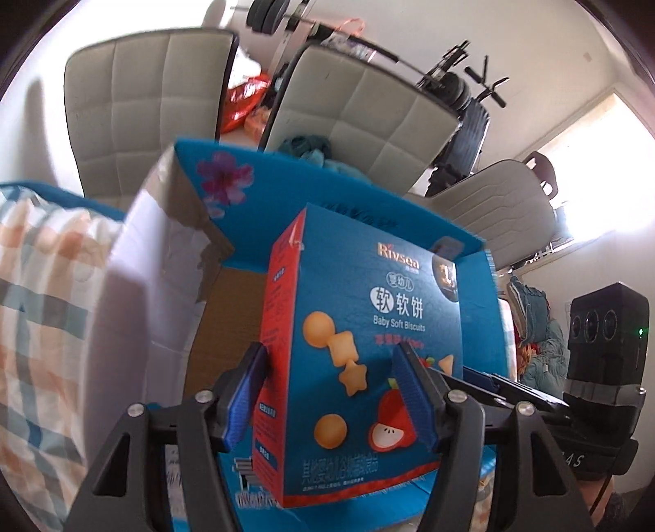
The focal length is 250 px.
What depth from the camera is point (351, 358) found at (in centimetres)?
10.1

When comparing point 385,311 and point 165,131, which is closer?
point 385,311

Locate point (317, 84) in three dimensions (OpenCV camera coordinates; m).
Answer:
(-0.023, -0.367, 0.368)

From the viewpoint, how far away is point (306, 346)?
3.69 inches

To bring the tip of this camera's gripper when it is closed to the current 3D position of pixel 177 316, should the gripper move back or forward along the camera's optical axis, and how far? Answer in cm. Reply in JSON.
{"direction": "forward", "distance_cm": 5.0}

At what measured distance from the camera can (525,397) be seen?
0.12 m

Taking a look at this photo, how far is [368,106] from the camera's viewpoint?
0.42m

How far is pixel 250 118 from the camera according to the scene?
3.792 ft

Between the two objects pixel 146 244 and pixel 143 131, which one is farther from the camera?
pixel 143 131

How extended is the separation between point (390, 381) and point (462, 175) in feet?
5.88

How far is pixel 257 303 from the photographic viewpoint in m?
0.24

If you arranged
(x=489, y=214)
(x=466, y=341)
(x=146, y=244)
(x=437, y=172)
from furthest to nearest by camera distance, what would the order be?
1. (x=437, y=172)
2. (x=489, y=214)
3. (x=466, y=341)
4. (x=146, y=244)

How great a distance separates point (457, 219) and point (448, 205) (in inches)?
2.60

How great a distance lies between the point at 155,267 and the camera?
14.9 centimetres

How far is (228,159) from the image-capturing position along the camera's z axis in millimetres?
154

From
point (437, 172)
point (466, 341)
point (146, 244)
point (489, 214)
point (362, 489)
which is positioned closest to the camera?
point (362, 489)

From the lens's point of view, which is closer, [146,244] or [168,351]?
[146,244]

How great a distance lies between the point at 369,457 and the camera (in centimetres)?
9.2

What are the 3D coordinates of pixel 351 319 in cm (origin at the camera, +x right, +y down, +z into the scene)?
(0.9, 1.7, 10.5)

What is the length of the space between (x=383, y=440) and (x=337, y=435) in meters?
0.02

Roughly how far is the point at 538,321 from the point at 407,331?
1905mm

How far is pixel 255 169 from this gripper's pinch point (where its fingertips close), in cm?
13.1

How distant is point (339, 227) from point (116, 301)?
0.13m

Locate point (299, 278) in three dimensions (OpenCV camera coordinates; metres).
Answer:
(-0.012, 0.000, 0.098)

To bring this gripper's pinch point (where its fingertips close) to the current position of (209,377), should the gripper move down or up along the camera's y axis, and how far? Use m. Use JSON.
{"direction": "down", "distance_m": 0.051}

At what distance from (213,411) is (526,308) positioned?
1798 mm

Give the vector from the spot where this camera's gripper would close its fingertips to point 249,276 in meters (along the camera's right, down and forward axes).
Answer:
(-0.079, -0.038, 0.110)
